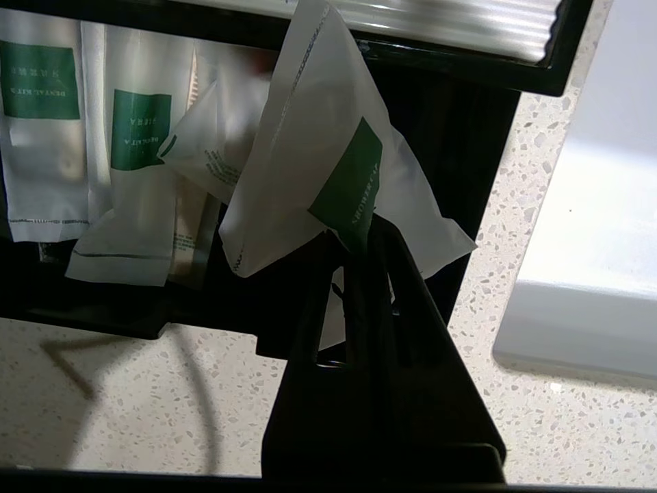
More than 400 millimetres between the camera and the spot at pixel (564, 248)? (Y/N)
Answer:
N
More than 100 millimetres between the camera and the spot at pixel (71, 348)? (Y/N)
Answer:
Y
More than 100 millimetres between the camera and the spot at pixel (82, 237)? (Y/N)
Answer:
Y
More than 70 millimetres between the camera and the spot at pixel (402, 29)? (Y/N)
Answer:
Y
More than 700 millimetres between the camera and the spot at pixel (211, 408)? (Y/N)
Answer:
N
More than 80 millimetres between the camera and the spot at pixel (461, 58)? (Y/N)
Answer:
Y
